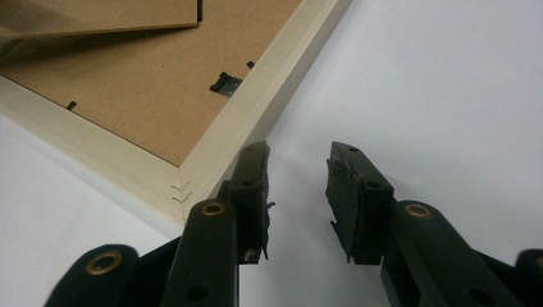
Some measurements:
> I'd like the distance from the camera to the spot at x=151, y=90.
~6.8 inches.
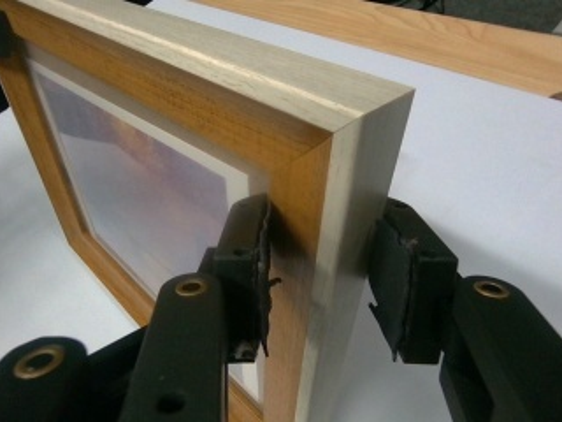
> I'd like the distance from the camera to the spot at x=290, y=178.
~3.5 inches.
